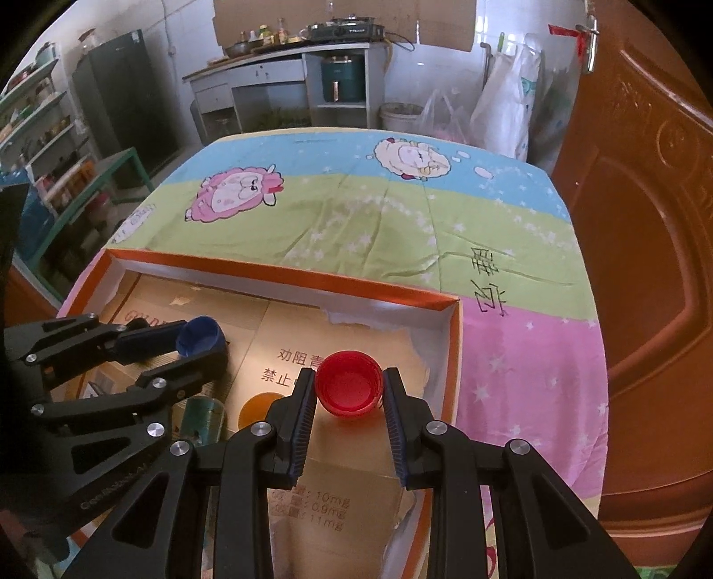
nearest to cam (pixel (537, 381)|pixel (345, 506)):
pixel (345, 506)
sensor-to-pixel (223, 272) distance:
6 in
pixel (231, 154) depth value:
13 in
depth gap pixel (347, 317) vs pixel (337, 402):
2 in
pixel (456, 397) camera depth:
4 in
